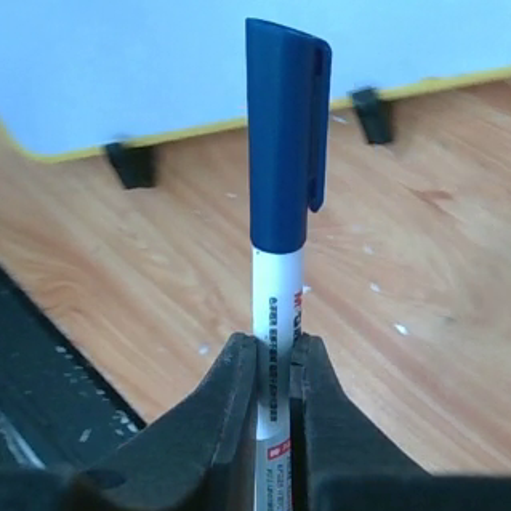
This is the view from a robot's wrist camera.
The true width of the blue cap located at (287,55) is 1.3 cm.
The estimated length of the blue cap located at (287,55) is 4.0 cm.
